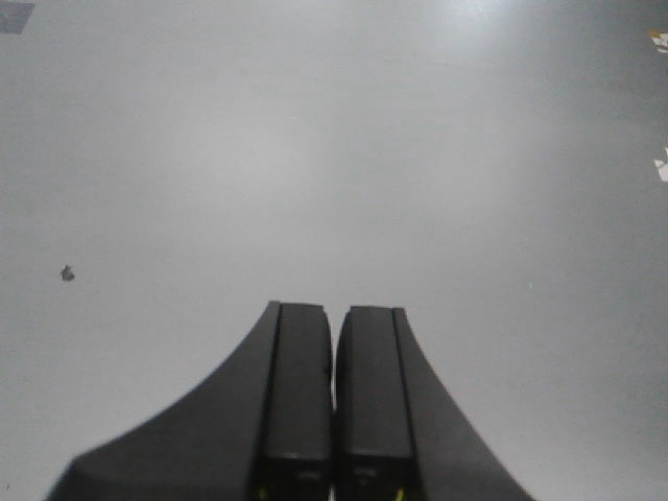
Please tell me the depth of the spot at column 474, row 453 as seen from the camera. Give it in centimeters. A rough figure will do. ~7 cm.
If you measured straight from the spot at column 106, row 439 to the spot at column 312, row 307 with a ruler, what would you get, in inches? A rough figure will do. ~38 in.
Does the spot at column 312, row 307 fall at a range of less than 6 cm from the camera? No.
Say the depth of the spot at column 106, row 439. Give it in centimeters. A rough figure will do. ~91 cm.
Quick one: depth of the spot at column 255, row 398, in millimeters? ~77 mm.
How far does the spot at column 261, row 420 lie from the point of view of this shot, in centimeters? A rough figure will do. ~7 cm.
